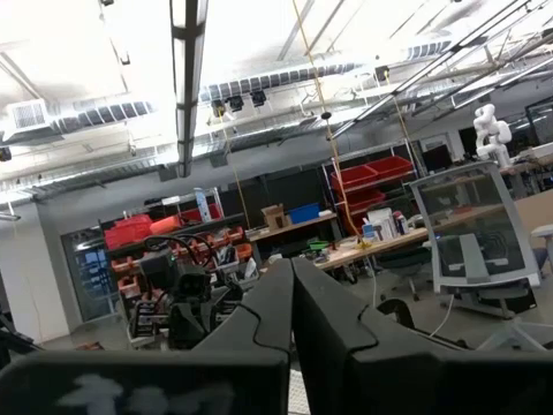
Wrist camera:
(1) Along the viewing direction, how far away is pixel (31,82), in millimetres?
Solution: ~3253 millimetres.
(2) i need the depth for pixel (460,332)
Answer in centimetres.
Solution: ~254.0 centimetres.
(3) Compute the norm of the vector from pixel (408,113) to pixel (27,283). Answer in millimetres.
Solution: ~5532 millimetres.
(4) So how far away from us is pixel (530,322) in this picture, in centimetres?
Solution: ~248.2 centimetres.
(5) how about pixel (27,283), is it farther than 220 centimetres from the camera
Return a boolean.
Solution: True
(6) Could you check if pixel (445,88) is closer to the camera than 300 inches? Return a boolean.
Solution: True
